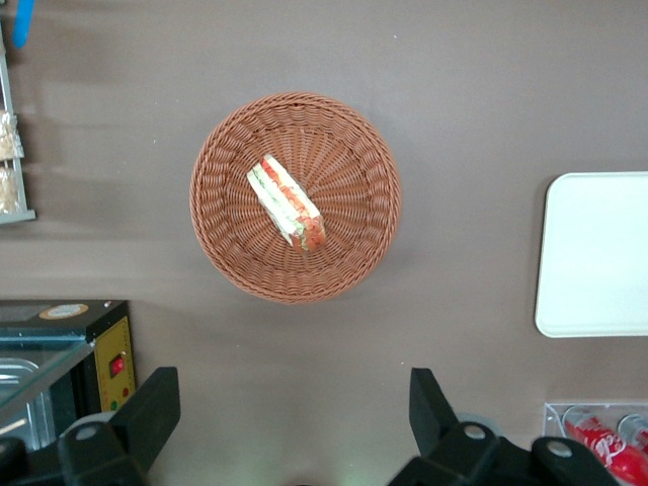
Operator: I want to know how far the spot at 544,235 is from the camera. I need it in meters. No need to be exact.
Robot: About 0.61 meters.
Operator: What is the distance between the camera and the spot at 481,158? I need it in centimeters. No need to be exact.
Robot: Somewhere near 59 centimeters.
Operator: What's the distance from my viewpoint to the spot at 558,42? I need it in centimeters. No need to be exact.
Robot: Approximately 56 centimeters.
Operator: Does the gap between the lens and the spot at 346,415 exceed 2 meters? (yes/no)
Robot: No
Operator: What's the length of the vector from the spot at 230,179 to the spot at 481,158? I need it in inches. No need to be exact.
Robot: That's roughly 15 inches.
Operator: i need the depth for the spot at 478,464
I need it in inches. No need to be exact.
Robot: 4 inches.
